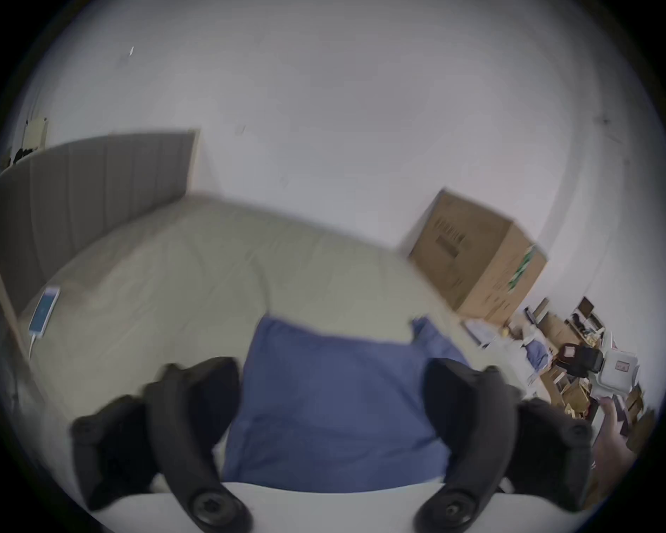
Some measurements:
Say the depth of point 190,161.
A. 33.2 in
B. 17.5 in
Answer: A.
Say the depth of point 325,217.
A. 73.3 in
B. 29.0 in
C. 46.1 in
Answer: C.
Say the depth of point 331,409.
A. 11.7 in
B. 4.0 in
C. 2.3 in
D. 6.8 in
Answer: A.
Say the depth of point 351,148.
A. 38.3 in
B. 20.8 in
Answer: A.
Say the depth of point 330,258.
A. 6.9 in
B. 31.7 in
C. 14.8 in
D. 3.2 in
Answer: B.
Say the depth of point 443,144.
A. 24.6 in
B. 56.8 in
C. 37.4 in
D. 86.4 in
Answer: C.
